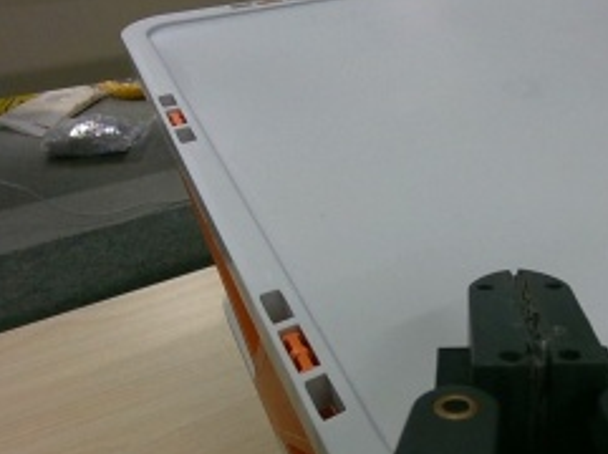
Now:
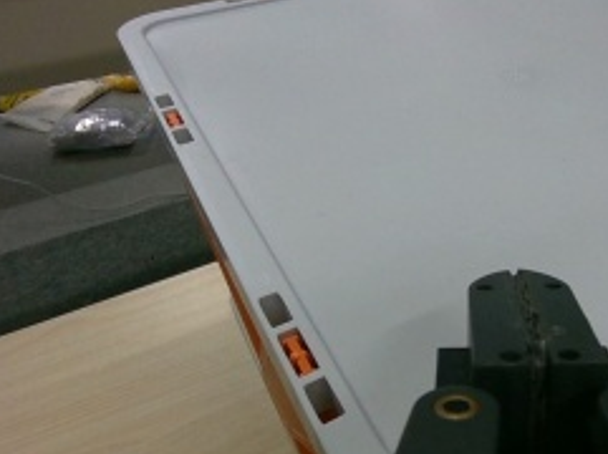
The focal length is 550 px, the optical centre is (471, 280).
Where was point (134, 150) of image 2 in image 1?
[129, 157]
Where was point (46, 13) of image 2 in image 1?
[46, 19]
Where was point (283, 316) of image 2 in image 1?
[284, 313]
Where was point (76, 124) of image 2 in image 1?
[71, 130]
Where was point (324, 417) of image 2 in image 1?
[324, 414]
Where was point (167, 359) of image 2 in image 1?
[158, 363]
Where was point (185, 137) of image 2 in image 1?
[187, 136]
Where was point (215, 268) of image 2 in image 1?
[210, 272]
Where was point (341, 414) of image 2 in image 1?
[342, 411]
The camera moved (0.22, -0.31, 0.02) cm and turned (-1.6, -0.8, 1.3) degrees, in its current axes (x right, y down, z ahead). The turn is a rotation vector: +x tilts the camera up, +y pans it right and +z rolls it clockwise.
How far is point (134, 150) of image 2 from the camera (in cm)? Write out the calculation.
Same point in image 1: (129, 157)
Lens distortion: small
Without the rotation = (129, 157) rotated by (1.6, 0.8, -1.3) degrees = (135, 150)
Parallax in x = 135 - 134 = 1 px, too small to triangulate
Depth by eye ≈ 158.0 cm
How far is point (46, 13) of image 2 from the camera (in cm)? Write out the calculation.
Same point in image 1: (46, 19)
Lens distortion: small
Without the rotation = (46, 19) rotated by (1.6, 0.8, -1.3) degrees = (47, 13)
Parallax in x = 47 - 46 = 1 px, too small to triangulate
Depth by eye ≈ 108.5 cm
